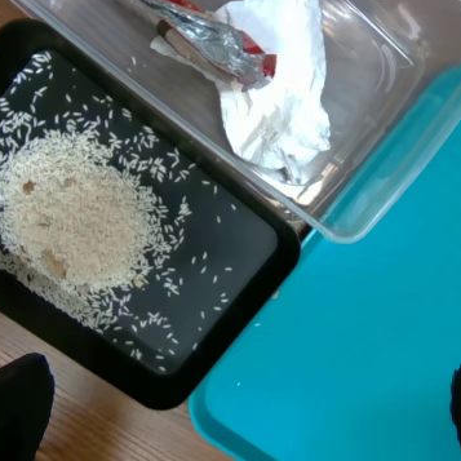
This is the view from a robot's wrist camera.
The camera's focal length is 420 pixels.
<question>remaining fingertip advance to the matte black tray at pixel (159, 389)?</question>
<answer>199 mm.</answer>
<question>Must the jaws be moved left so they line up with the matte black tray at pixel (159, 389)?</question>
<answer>Yes.</answer>
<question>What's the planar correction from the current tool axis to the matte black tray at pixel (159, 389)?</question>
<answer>84 mm to the left, 217 mm down.</answer>
